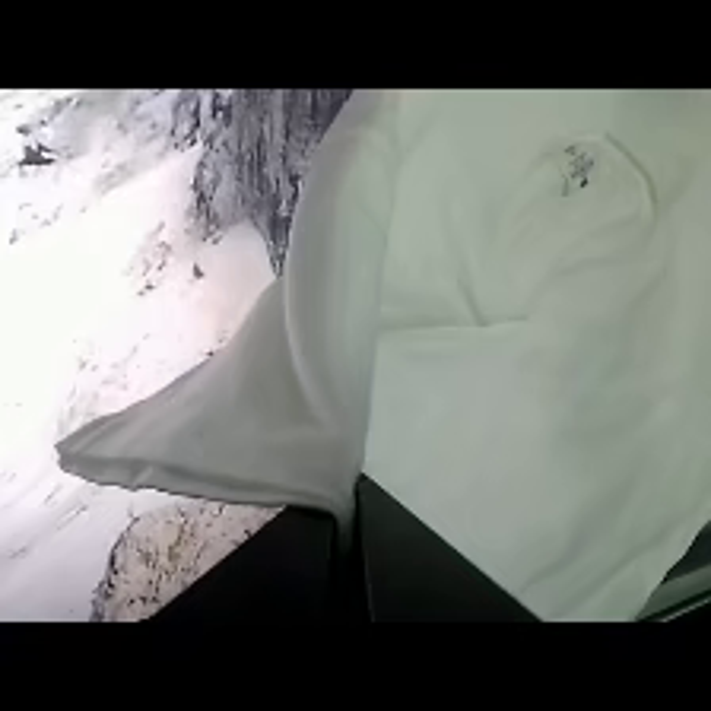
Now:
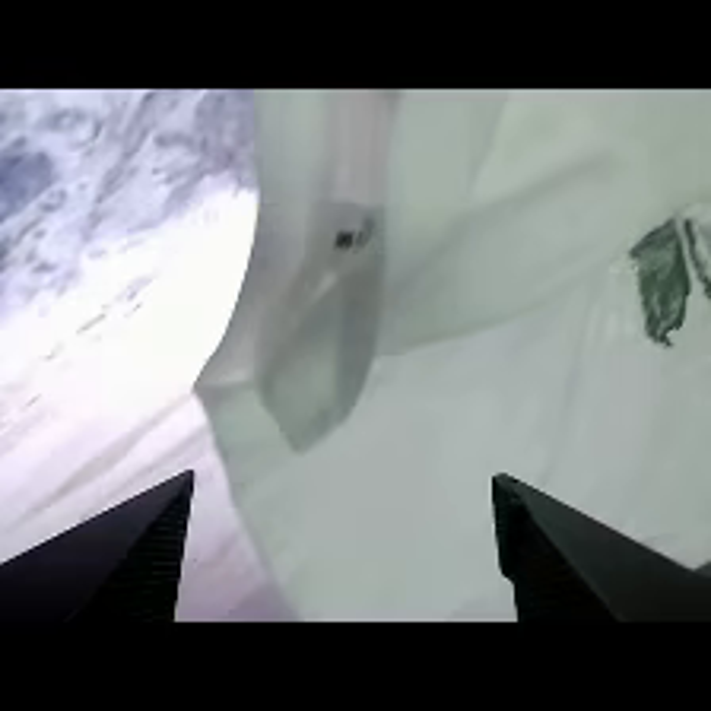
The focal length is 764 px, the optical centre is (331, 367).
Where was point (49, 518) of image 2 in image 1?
out of view
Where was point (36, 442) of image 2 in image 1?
out of view
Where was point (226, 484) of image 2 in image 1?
out of view
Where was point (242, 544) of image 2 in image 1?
out of view
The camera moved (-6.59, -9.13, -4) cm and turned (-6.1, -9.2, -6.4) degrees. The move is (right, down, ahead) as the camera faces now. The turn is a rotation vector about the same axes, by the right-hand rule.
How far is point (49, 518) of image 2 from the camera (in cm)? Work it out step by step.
In image 1: out of view, so can't triangulate
Estimated depth: about 29.2 cm
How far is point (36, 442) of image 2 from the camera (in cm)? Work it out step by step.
In image 1: out of view, so can't triangulate
Estimated depth: about 27.9 cm
